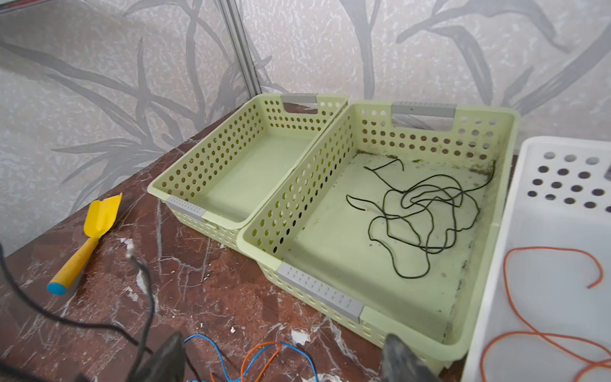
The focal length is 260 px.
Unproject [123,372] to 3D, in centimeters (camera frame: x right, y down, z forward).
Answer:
(-20.7, 19.2, 27.7)

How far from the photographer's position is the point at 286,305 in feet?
0.984

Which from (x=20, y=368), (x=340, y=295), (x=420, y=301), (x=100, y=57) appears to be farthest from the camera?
(x=100, y=57)

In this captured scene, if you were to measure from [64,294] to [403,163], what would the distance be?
1.846 feet

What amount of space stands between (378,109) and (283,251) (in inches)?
9.66

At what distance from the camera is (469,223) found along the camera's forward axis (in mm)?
330

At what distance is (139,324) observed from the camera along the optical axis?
1.034 feet

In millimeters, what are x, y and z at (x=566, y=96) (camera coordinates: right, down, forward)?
(325, -110, 363)

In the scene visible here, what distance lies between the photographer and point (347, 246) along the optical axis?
0.337 m

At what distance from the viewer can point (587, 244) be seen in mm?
285

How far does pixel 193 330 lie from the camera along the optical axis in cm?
29.8

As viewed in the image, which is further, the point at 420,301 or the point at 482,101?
the point at 482,101

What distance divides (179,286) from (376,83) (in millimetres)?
481

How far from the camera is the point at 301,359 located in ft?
0.848

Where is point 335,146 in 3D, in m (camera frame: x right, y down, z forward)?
(0.043, -0.063, 0.407)

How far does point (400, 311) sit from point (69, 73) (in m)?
0.713

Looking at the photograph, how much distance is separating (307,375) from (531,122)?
43.2 centimetres

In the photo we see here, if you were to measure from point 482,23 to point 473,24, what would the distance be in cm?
1.0

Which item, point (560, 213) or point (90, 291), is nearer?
point (560, 213)

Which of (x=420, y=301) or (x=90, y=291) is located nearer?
(x=420, y=301)

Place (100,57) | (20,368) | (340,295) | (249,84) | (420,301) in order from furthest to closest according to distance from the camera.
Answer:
1. (249,84)
2. (100,57)
3. (20,368)
4. (420,301)
5. (340,295)

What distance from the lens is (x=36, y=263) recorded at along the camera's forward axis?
1.432 ft

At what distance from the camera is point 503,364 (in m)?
0.230
